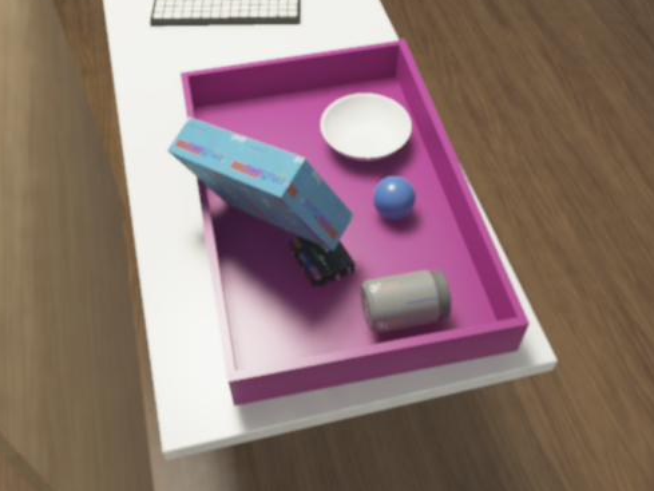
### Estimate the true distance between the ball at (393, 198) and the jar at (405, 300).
0.190 metres.

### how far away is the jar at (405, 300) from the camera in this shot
0.967 metres.

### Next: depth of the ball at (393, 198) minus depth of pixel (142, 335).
-0.871 metres.

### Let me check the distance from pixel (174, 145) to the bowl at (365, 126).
0.369 metres.

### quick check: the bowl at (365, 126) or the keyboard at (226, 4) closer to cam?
The bowl.

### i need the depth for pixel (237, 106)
1.296 metres.

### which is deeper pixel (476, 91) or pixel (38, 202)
Pixel (476, 91).

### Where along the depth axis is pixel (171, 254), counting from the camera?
1.100 metres.

